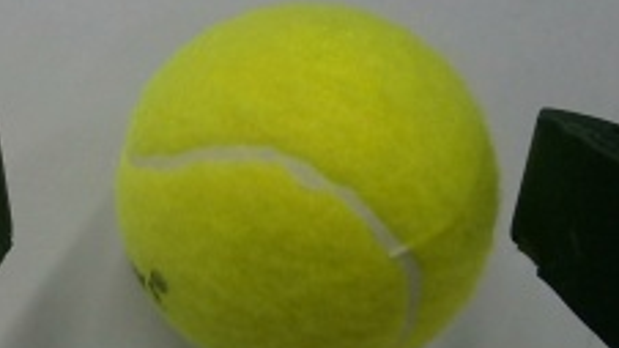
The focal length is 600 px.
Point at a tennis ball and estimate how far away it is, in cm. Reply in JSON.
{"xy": [308, 179], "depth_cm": 7.8}
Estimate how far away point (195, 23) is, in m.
0.17
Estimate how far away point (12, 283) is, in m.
0.13
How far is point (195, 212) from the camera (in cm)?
8.4
